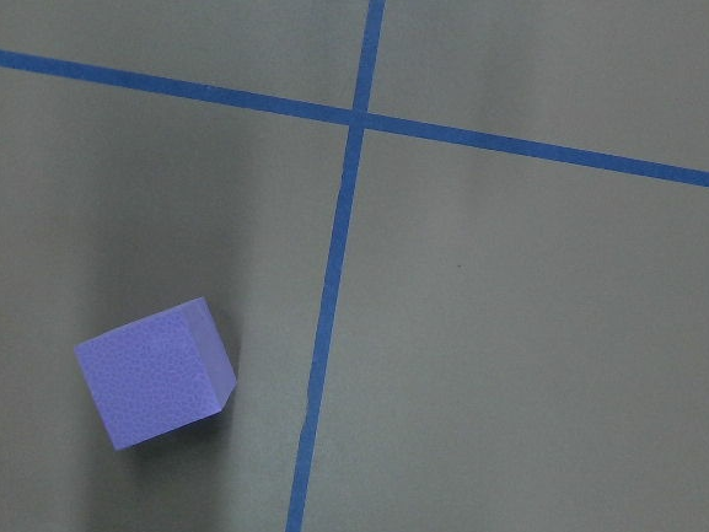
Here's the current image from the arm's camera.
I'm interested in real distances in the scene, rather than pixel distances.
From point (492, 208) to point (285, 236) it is 137 mm.
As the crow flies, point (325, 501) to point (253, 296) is 145 mm.
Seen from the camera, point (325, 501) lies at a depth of 382 mm.
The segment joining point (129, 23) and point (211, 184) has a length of 111 mm.
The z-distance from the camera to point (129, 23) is 352 mm.
